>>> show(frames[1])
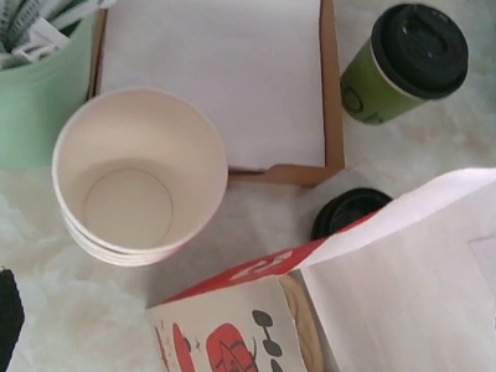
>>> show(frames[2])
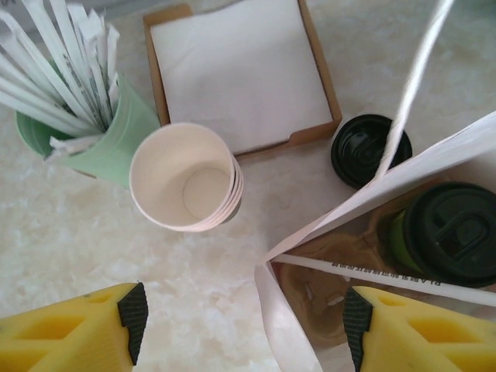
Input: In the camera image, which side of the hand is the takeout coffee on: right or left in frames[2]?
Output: right
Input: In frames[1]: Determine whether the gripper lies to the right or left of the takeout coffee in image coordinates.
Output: left
